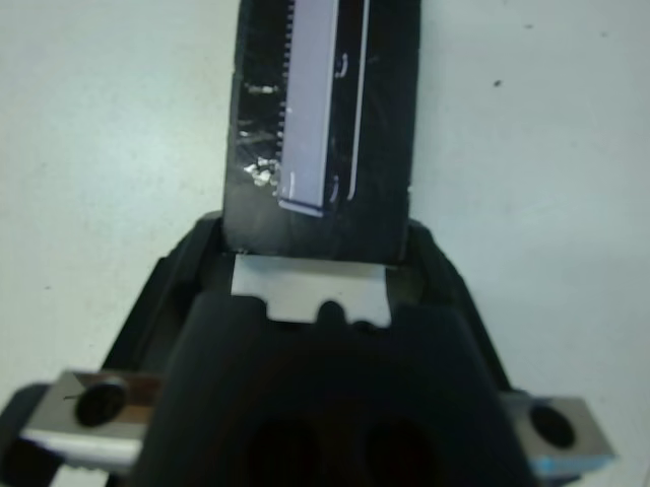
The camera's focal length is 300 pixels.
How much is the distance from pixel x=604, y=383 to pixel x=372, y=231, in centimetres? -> ~14.9 cm
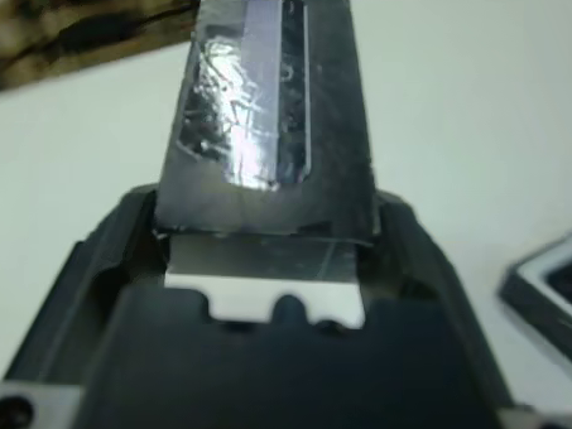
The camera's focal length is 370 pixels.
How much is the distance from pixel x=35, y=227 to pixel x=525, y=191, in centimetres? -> ~35.0 cm
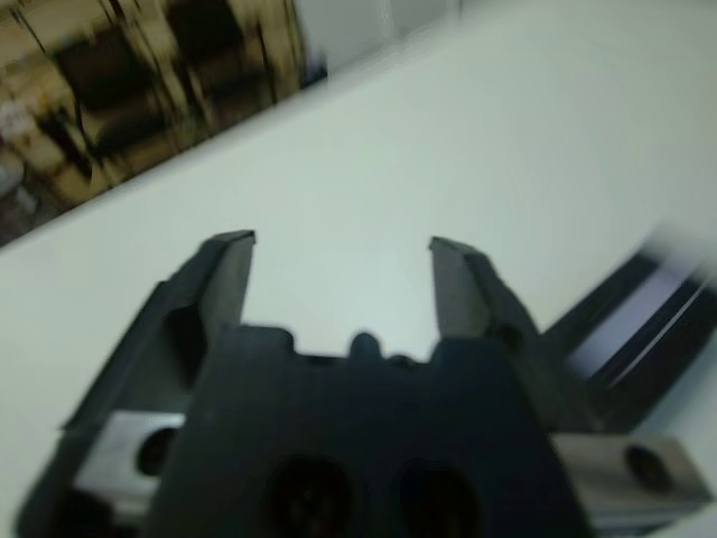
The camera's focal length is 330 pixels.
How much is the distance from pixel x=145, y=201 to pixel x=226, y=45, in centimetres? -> ~214.1 cm
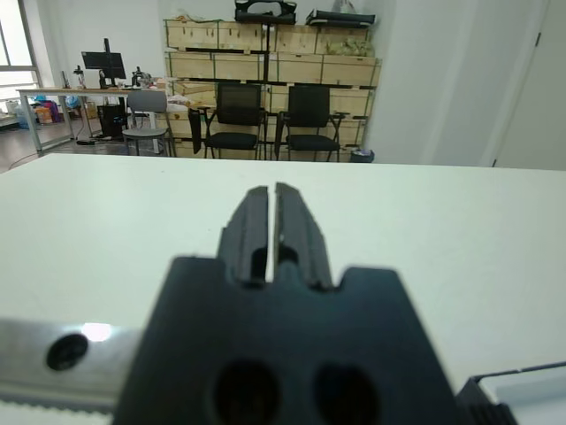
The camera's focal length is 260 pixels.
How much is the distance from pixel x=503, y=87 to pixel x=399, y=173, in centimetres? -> ~250.5 cm
